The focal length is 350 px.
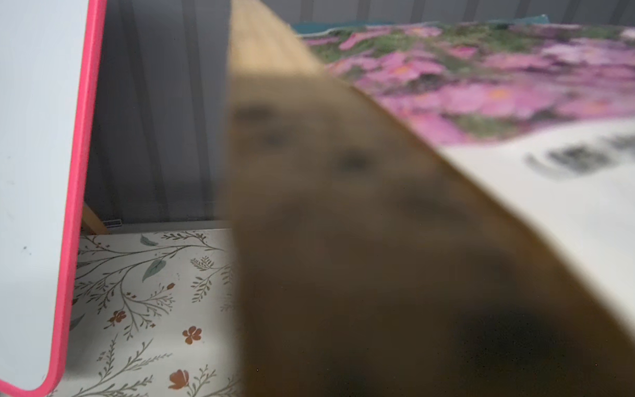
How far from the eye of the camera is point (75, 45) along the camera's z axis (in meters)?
0.16

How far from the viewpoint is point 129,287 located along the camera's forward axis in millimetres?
308

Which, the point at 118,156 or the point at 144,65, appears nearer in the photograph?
the point at 144,65

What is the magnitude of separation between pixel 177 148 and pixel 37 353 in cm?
25.6

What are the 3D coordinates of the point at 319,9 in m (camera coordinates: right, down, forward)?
(-0.001, -0.166, 0.361)

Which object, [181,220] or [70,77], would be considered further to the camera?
[181,220]

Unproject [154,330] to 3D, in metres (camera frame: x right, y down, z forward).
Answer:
(-0.138, 0.104, 0.273)

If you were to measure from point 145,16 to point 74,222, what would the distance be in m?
0.23

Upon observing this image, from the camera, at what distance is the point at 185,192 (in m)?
0.41

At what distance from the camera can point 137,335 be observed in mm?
267

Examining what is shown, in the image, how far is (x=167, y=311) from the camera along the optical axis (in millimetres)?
292

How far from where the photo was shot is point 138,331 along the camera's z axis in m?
0.27

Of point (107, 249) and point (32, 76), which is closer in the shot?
point (32, 76)

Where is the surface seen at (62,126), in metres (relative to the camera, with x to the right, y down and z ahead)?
(-0.126, -0.033, 0.166)

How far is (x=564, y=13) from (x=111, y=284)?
1.724 ft

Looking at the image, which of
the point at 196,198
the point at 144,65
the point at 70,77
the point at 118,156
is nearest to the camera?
the point at 70,77

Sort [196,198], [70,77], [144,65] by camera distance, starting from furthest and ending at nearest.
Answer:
[196,198], [144,65], [70,77]

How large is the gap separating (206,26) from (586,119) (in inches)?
13.33

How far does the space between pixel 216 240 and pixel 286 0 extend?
0.759 ft

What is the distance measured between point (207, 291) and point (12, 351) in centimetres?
15.9

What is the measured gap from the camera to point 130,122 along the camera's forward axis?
36.4 cm

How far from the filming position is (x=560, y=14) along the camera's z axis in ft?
1.37

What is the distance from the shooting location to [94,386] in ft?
0.74
